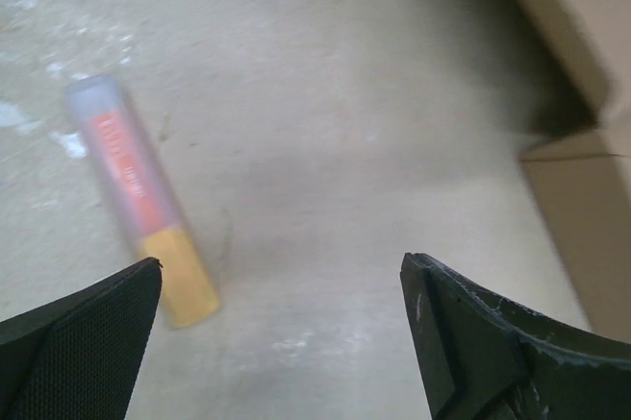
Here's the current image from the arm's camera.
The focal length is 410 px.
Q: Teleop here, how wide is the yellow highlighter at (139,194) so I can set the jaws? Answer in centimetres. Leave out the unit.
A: 2.8
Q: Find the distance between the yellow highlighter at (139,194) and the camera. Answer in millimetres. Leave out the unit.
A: 182
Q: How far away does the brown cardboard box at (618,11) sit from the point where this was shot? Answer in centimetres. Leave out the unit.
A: 20.5
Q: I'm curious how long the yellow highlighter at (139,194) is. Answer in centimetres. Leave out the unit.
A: 11.9
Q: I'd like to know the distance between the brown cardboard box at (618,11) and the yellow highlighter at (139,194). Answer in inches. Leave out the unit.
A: 9.8
